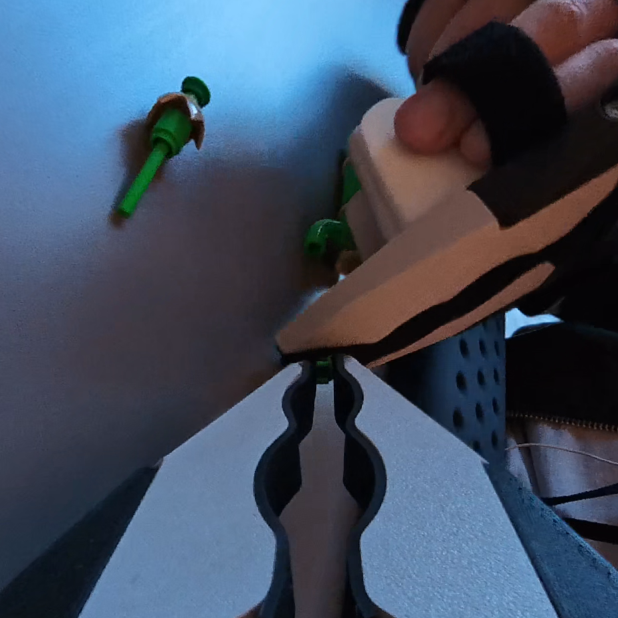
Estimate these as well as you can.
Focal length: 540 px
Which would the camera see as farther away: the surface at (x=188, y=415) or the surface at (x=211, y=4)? The surface at (x=211, y=4)
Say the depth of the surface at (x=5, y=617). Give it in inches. 2.5 inches
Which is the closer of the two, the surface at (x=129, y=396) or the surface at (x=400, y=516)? The surface at (x=400, y=516)
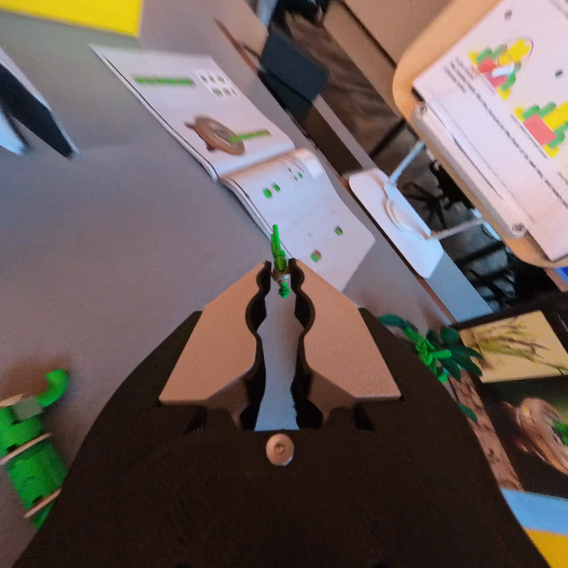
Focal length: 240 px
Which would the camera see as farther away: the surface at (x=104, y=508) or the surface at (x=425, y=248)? The surface at (x=425, y=248)
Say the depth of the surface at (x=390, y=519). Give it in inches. 1.6 inches
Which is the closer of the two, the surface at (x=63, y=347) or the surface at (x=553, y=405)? The surface at (x=63, y=347)
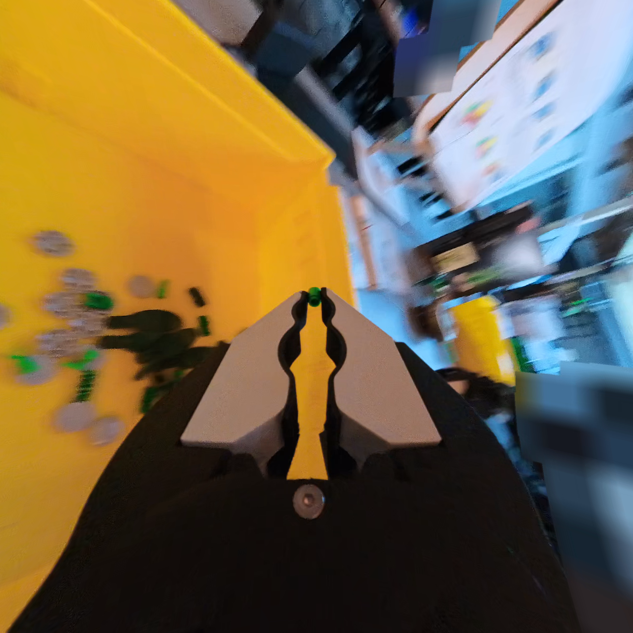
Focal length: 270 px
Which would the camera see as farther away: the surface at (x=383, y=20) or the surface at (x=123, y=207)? The surface at (x=383, y=20)
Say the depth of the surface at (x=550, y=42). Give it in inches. 15.6 inches
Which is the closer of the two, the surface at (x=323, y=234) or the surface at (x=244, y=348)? The surface at (x=244, y=348)
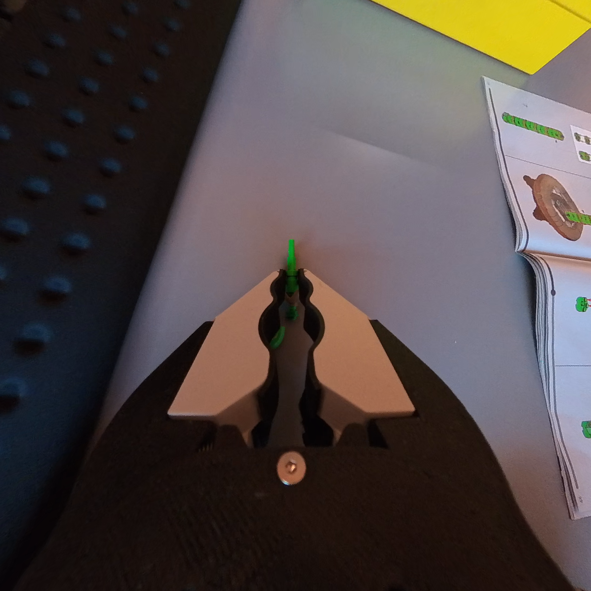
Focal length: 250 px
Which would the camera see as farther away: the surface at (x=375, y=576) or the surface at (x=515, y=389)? The surface at (x=515, y=389)
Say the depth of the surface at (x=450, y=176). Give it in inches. 8.4 inches
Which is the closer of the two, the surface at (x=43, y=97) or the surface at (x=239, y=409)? The surface at (x=239, y=409)
